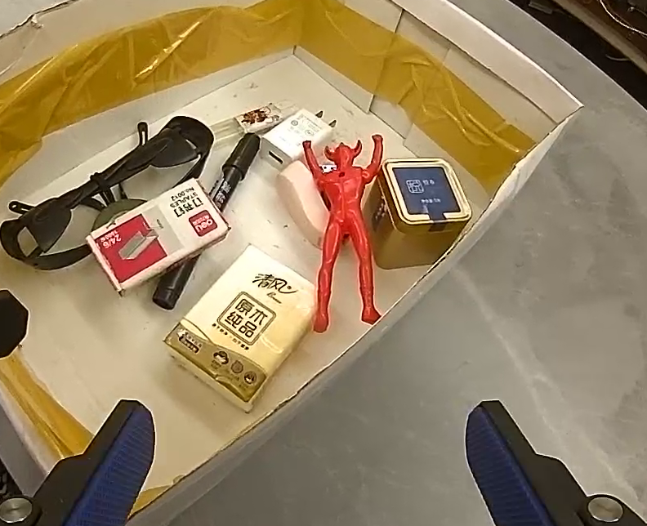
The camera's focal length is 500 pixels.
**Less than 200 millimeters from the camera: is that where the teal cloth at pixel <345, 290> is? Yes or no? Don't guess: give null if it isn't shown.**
null

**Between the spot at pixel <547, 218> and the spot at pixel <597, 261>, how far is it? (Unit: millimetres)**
54 millimeters

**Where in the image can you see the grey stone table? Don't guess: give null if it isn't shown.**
<595, 340>

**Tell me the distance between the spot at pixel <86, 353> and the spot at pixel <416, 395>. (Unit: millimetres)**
187 millimeters

